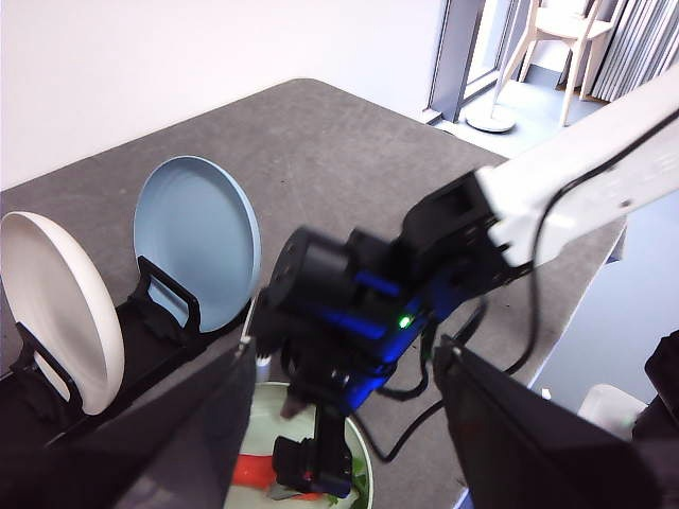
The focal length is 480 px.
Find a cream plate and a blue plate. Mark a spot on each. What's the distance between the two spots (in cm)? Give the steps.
Cream plate: at (53, 308), depth ≈ 50.1 cm
Blue plate: at (198, 249), depth ≈ 57.9 cm
Difference across the image ≈ 14.0 cm
Depth difference = 57.9 − 50.1 = 7.8 cm
Distance = √(difference across the image² + depth difference²) = √(14.0² + 7.8²) = 16.0 cm
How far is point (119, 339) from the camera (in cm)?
41.4
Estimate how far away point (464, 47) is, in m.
2.274
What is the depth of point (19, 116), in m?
0.736
